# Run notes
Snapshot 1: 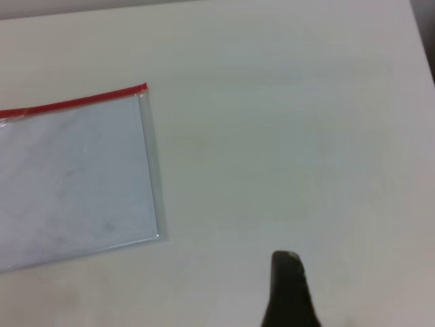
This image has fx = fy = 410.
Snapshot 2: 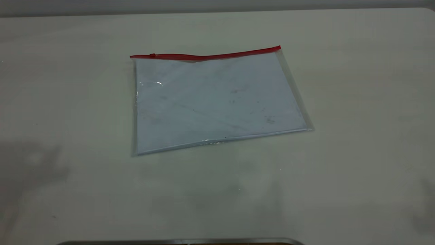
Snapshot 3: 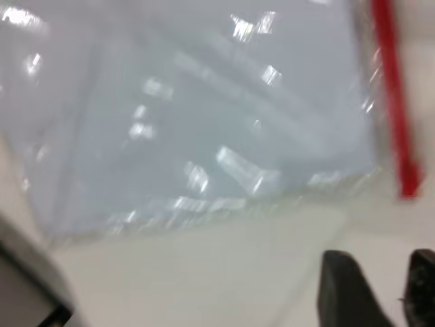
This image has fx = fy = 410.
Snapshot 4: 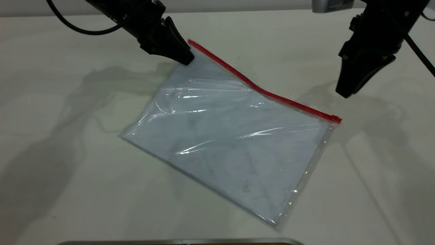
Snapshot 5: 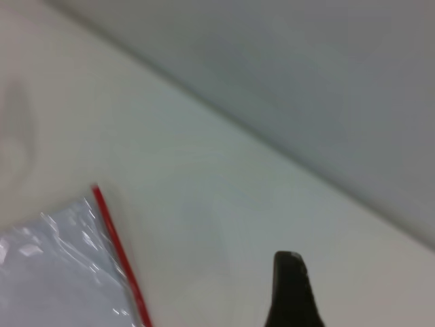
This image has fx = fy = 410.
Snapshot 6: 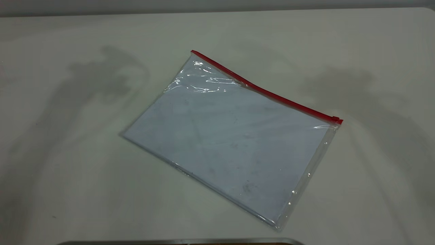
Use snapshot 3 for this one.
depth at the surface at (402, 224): 217 mm
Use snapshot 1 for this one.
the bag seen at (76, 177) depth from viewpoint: 570 mm
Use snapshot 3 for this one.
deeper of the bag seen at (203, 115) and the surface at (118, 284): the surface at (118, 284)
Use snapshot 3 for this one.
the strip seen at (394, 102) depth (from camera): 200 mm
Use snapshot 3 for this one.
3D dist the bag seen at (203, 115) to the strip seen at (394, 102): 96 mm
